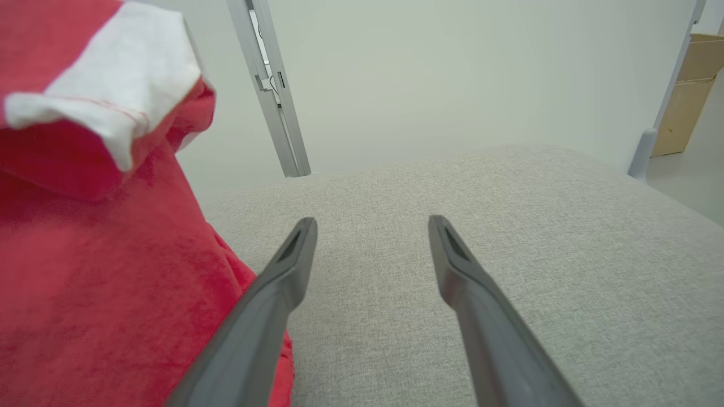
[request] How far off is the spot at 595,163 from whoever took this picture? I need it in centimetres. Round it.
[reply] 39 cm
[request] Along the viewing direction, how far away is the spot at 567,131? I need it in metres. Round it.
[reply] 0.75 m
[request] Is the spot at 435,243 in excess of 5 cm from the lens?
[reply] yes
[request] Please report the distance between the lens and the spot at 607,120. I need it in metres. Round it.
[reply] 0.74 m
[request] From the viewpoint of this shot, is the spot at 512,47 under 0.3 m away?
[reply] no
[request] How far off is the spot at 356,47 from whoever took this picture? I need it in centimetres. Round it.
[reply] 63 cm
